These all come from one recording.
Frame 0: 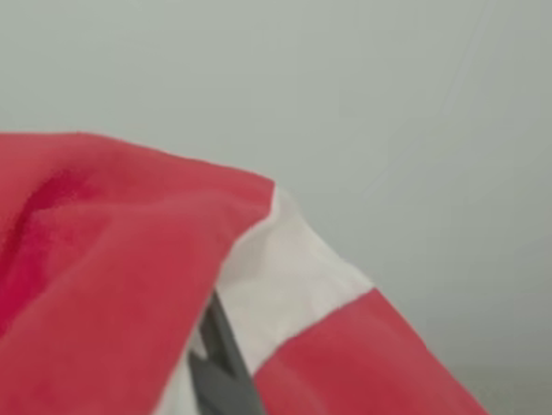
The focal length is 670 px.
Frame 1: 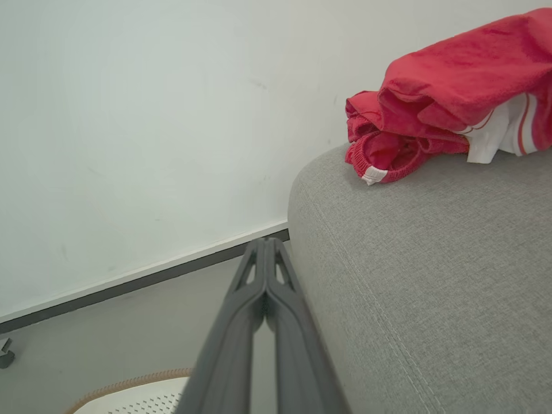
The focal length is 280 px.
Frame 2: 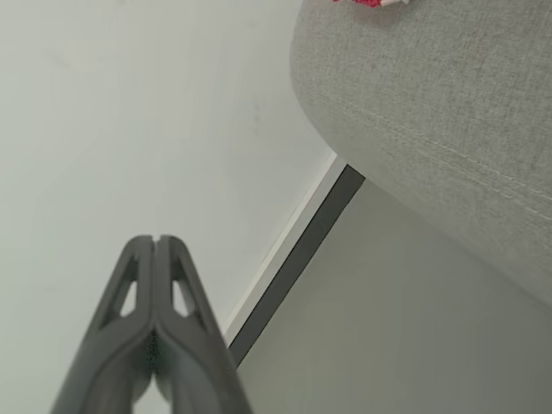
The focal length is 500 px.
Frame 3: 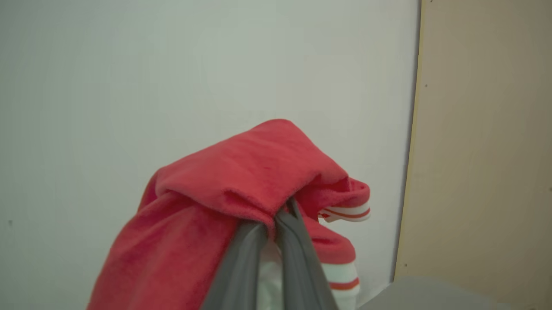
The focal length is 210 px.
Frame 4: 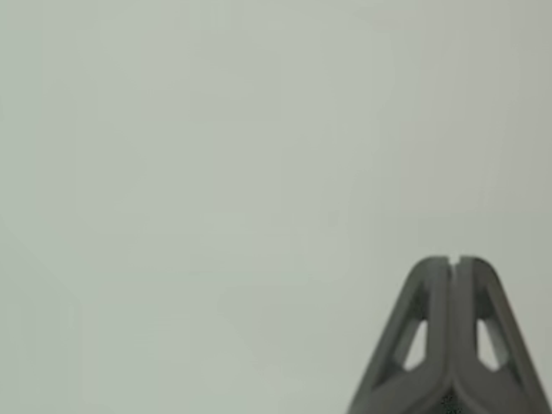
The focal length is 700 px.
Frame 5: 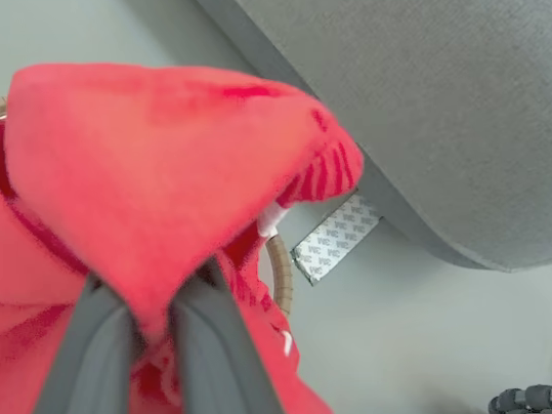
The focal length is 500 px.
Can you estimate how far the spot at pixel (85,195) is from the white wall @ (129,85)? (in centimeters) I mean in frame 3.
roughly 19.8 cm
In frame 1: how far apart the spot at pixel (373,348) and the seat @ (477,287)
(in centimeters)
roughly 8.8 cm
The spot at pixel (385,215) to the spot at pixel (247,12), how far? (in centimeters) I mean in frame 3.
roughly 82.6 cm
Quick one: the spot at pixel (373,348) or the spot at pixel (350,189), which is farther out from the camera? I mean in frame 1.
the spot at pixel (350,189)
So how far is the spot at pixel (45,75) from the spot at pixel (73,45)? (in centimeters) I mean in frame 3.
roughly 6.2 cm
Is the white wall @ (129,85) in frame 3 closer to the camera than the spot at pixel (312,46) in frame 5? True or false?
true
